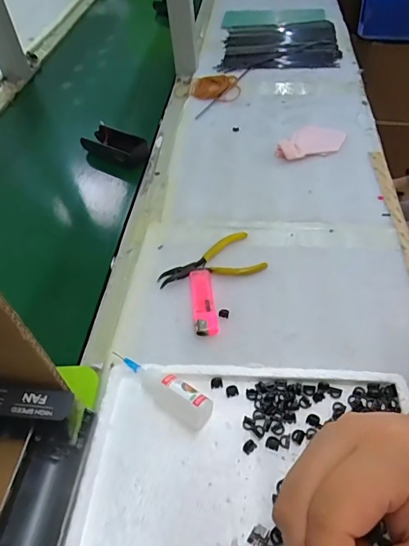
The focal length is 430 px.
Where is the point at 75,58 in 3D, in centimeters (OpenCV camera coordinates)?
(-27.5, -45.8, 93.0)

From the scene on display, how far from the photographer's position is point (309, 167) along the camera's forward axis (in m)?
0.580

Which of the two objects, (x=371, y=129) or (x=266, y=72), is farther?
(x=266, y=72)

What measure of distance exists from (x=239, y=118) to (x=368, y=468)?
61.1 cm

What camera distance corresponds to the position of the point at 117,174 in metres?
0.661

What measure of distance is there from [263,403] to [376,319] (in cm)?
15.2

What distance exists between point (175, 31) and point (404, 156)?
0.818 metres

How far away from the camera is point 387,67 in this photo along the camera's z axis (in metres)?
1.041

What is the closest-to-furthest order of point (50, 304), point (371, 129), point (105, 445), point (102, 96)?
point (105, 445), point (371, 129), point (102, 96), point (50, 304)

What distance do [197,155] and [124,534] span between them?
18.76 inches

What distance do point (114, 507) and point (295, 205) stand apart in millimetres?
385

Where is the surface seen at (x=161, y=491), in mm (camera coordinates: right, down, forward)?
(-32, 161, 315)

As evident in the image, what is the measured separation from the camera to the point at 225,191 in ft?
1.838

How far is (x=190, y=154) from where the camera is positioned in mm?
624

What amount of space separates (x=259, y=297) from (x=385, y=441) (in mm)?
281

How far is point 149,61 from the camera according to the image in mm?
1050

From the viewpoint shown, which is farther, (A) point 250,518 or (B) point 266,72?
(B) point 266,72

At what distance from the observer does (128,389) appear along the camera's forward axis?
14.47 inches

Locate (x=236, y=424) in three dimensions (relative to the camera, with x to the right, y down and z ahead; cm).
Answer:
(2.6, 12.1, 34.2)

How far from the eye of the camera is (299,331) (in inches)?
16.35

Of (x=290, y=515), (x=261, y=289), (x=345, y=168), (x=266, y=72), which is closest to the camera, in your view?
(x=290, y=515)

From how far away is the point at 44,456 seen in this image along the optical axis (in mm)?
329

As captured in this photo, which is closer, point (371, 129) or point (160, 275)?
point (160, 275)
